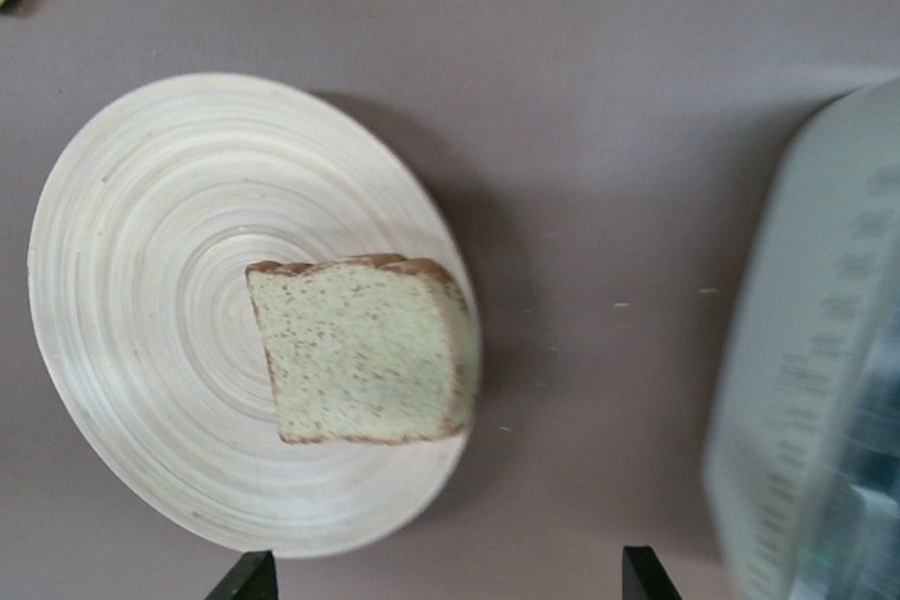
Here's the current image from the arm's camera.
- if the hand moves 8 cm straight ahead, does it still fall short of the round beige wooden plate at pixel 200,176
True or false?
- true
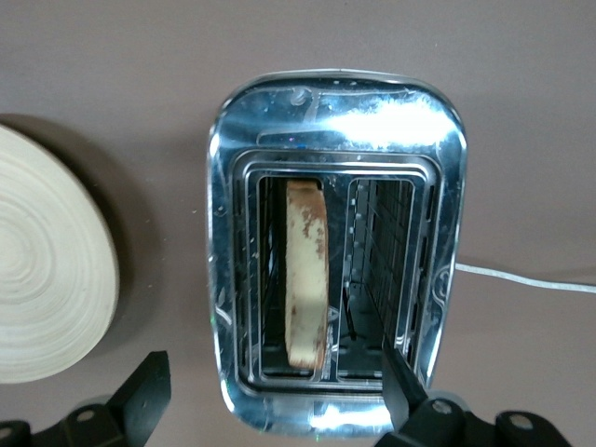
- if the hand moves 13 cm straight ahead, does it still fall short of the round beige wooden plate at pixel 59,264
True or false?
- true
